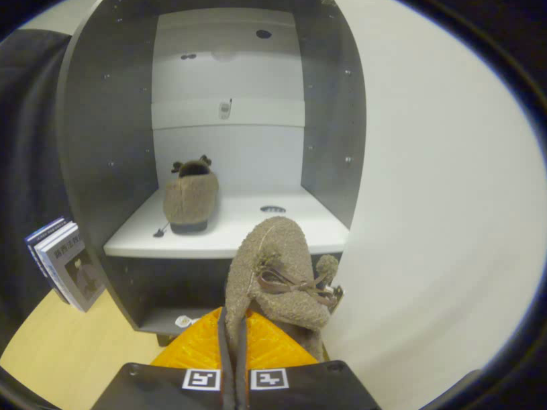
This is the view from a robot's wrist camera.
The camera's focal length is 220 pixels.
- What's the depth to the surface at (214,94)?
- 40.7 cm
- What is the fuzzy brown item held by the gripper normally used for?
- Wearing on a foot
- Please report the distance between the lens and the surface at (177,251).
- 22.8 cm
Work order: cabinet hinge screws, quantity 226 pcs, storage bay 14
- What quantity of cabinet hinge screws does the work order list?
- 226 pcs
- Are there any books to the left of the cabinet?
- Yes, a few books are standing to the left of the cabinet.
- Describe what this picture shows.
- A gripper with orange fingers holds a fuzzy brown shoe with a bow in front of a grey and white cabinet, where a similar shoe sits on a shelf and some books stand on the left.
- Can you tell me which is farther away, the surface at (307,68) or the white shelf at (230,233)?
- the surface at (307,68)
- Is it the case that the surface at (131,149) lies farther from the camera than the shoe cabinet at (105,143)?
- yes
